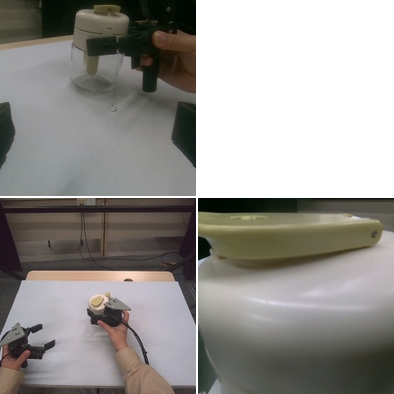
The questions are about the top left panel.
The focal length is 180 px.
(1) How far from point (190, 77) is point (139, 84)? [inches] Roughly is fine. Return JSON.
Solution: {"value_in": 4}
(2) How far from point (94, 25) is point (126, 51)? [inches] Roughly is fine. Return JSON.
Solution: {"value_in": 2}
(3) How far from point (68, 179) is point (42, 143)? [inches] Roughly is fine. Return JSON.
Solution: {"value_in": 2}
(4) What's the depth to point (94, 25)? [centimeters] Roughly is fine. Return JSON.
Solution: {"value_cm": 23}
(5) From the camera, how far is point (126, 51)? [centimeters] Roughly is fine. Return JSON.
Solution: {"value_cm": 24}
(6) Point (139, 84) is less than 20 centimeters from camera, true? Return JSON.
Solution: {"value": false}
